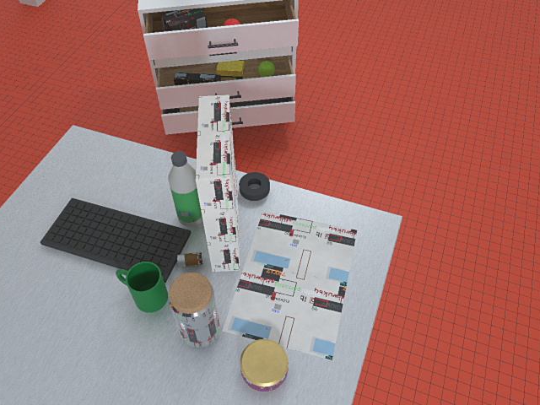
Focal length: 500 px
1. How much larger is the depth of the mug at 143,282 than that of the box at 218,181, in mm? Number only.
188
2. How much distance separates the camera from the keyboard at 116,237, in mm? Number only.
1062
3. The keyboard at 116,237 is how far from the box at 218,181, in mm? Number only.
370
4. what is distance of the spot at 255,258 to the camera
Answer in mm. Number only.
1049
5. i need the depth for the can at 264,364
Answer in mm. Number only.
873
